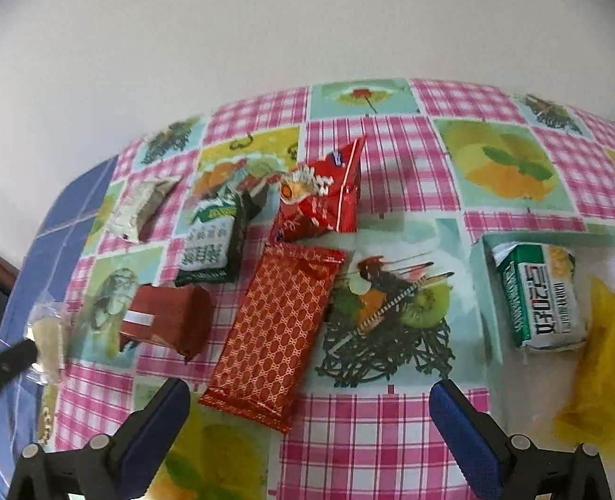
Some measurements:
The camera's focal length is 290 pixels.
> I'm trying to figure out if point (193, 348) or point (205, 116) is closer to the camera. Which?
point (193, 348)
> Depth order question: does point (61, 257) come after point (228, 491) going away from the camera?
yes
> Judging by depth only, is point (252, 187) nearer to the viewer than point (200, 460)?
no
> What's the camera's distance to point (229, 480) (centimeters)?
12.7
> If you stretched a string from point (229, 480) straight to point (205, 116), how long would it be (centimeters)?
39.4
